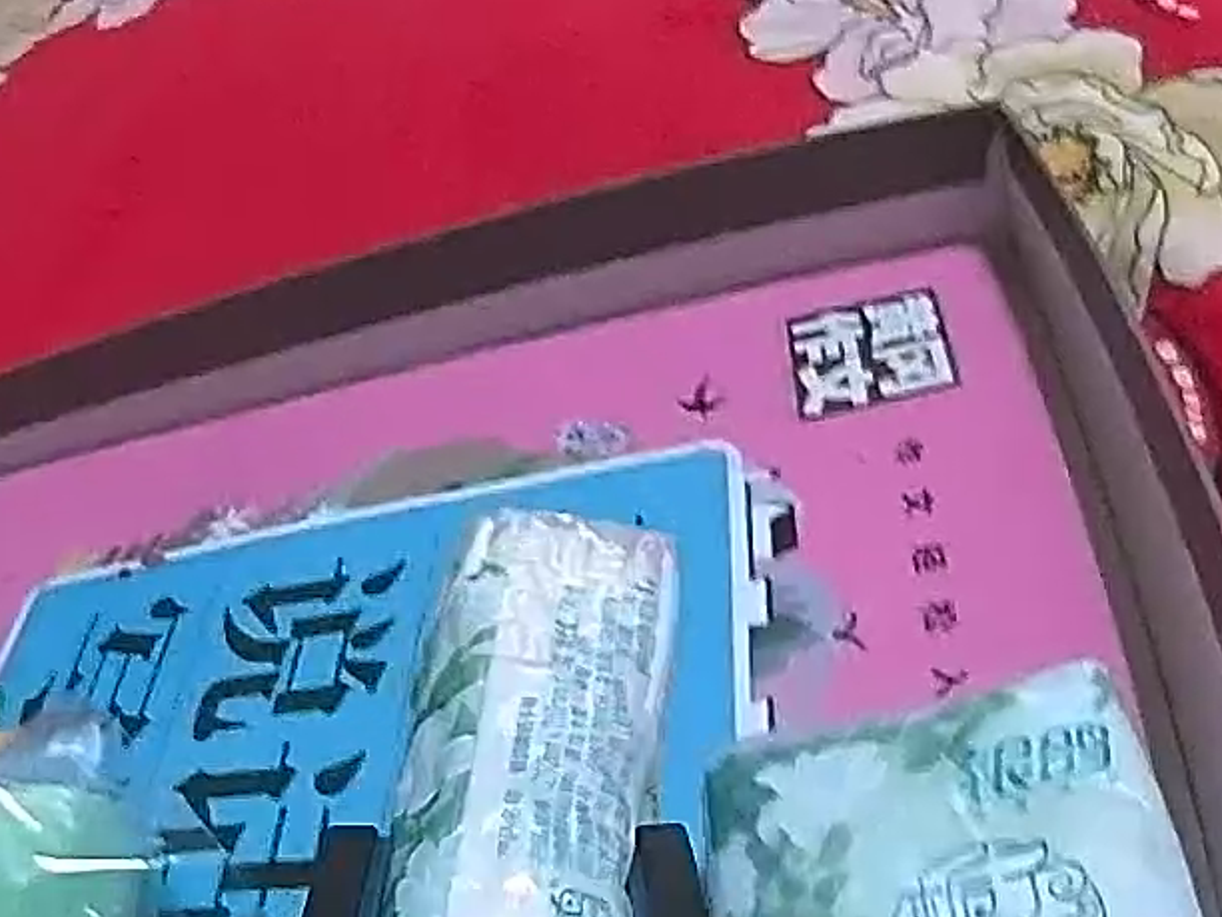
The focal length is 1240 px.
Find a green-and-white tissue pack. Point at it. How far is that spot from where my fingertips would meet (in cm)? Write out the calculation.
Where the fingertips would meet: pixel (526, 884), depth ≈ 12.9 cm
Green-and-white tissue pack: pixel (540, 776), depth ≈ 11.0 cm
Ahead = object depth - fingertip depth = 11.0 - 12.9 = -1.9 cm
Right of the fingertips ≈ 0.1 cm
Down from the fingertips ≈ -1.6 cm
Distance = √(ahead² + right² + down²) = √((-1.9)² + 0.1² + (-1.6)²) = 2.5 cm
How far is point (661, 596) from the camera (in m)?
0.138
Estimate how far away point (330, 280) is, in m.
0.276
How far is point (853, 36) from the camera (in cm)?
32.1
